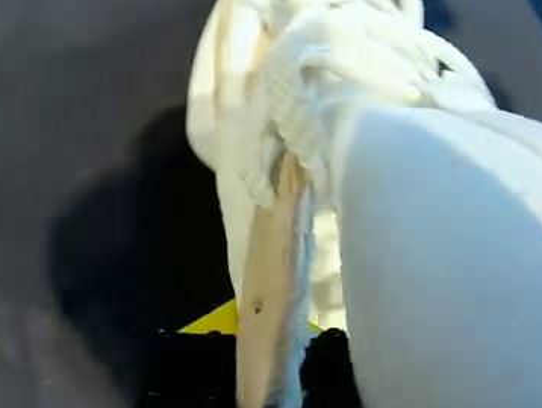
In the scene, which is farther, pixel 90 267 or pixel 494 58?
pixel 494 58

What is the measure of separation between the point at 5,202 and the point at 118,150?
0.08 meters

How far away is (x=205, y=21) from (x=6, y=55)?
13.0cm

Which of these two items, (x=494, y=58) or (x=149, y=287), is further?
(x=494, y=58)

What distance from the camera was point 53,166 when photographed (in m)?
0.14

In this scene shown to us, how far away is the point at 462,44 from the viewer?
0.630ft

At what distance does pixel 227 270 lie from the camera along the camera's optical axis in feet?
0.52

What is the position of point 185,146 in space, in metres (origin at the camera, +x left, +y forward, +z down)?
(0.043, 0.154, -0.028)

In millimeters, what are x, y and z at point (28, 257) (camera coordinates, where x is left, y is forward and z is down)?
(131, 136, 32)

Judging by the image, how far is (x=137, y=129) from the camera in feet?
0.49

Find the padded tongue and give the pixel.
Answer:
(500, 322)

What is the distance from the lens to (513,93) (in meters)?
0.20

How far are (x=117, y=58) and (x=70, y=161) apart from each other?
61 mm

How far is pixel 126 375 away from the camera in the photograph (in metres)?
0.15

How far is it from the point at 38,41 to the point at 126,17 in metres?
0.06

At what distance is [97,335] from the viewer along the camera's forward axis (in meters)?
0.14

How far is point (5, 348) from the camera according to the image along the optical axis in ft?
0.42
